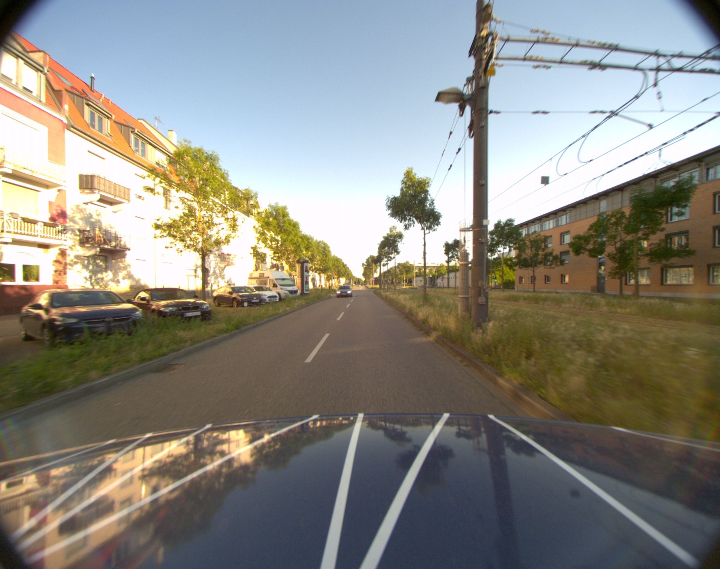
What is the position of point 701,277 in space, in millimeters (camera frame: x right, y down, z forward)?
(32978, -968, 24543)

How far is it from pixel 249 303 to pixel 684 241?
4523 cm

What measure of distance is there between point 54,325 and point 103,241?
1471cm

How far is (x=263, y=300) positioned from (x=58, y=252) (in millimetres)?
11038

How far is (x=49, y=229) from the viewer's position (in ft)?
43.5

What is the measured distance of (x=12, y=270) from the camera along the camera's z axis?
14614 mm

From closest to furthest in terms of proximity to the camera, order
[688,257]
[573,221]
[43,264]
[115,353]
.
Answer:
[115,353], [43,264], [688,257], [573,221]

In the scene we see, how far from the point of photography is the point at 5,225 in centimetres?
1163

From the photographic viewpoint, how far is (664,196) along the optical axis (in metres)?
12.7

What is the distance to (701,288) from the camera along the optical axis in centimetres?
2451

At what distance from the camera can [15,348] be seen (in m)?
6.85

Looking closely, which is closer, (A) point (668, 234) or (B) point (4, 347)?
(B) point (4, 347)

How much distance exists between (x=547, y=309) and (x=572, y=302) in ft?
4.46

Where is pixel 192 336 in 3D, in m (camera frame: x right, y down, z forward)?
(-5.10, 1.48, 7.62)

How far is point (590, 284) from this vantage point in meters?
36.5

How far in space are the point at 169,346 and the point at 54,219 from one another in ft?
51.6

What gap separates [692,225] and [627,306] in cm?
2457

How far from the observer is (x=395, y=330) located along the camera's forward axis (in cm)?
909

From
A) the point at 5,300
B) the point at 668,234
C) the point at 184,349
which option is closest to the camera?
the point at 184,349

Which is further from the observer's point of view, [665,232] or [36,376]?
[665,232]

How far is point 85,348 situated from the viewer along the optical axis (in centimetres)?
548

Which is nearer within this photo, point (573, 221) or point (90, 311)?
point (90, 311)

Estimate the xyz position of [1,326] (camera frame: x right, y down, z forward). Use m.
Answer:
(-14.73, 1.58, 10.35)
